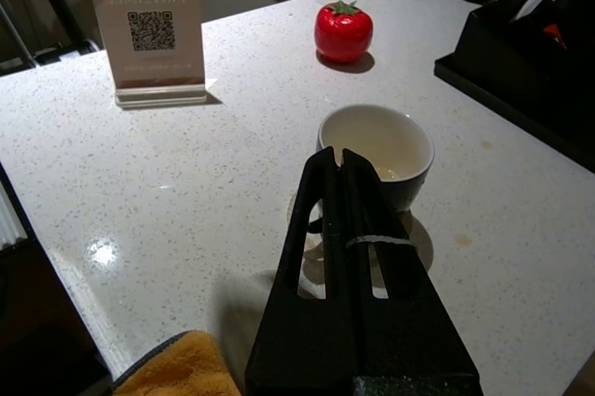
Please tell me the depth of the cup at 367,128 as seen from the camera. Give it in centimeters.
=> 38.0
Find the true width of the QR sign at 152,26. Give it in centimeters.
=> 4.4
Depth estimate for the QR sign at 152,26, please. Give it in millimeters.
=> 453
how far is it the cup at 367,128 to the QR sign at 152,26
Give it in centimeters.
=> 25.3
